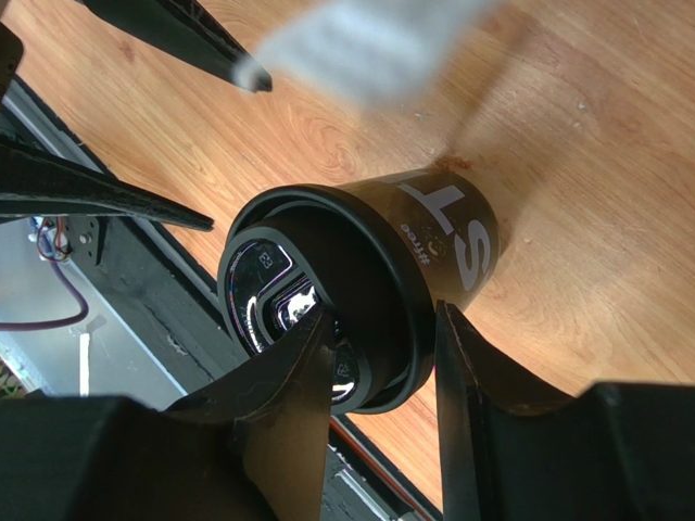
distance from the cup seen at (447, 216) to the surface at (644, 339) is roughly 11 cm
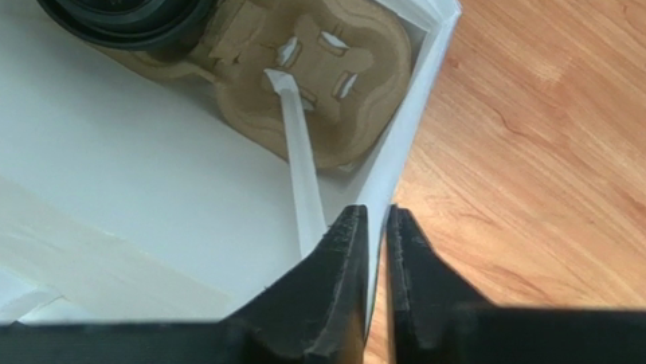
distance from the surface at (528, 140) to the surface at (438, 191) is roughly 7 cm
